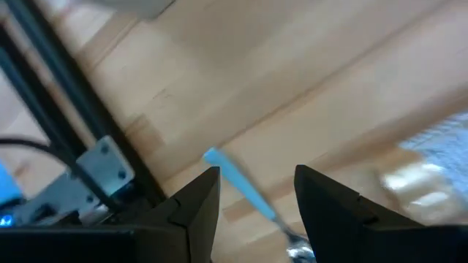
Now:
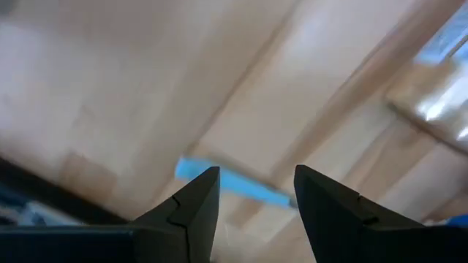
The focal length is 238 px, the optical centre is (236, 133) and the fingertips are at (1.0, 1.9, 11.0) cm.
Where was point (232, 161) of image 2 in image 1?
[244, 165]
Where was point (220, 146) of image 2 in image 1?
[241, 151]
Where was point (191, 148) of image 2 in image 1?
[221, 144]
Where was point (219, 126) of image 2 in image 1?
[247, 136]
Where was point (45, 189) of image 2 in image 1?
[116, 130]
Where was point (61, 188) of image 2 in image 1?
[123, 134]
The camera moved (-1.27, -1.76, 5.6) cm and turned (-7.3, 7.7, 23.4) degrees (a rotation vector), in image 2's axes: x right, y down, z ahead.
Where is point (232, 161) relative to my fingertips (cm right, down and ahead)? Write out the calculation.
In image 1: (244, 165)
Lens distortion: small
Corrected for the turn = (244, 165) rotated by (7.3, -7.7, -23.4) degrees = (219, 136)
Shift in y = 136 − 161 = -25 px
Pixels from centre = 136 − 133 = 3 px
Depth = (focal length × move down − pixels from centre × move ahead) ÷ shift = (238 × (-1.76) − 3 × 5.6) ÷ (-25) = (-418.88 − 16.8) ÷ (-25) = -435.68 ÷ (-25) = 17.4 cm
Right of the camera = (x − centre x) × depth ÷ focal length = (232 − 236) × 17.4 ÷ 238 = -0.3 cm
Down from the camera = (y − centre y) × depth ÷ focal length = (161 − 133) × 17.4 ÷ 238 = 2.0 cm
From the fingertips = (right, down, depth) − fingertips = (-0.3, 2.0, 17.4) − (1.0, 1.9, 11.0) = (-1.3, 0.1, 6.4) cm
Between the fingers? no
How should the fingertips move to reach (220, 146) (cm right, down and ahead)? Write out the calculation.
In image 1: (241, 151)
Lens distortion: small
Corrected for the turn = (241, 151) rotated by (7.3, -7.7, -23.4) degrees = (210, 124)
Shift in y = 124 − 146 = -22 px
Pixels from centre = 124 − 133 = -9 px
Depth = (focal length × move down − pixels from centre × move ahead) ÷ shift = (238 × (-1.76) − (-9) × 5.6) ÷ (-22) = (-418.88 − (-50.4)) ÷ (-22) = -368.48 ÷ (-22) = 16.7 cm
Right of the camera = (x − centre x) × depth ÷ focal length = (220 − 236) × 16.7 ÷ 238 = -1.1 cm
Down from the camera = (y − centre y) × depth ÷ focal length = (146 − 133) × 16.7 ÷ 238 = 0.9 cm
From the fingertips = (right, down, depth) − fingertips = (-1.1, 0.9, 16.7) − (1.0, 1.9, 11.0) = (-2.1, -1.0, 5.7) cm
Between the fingers? no
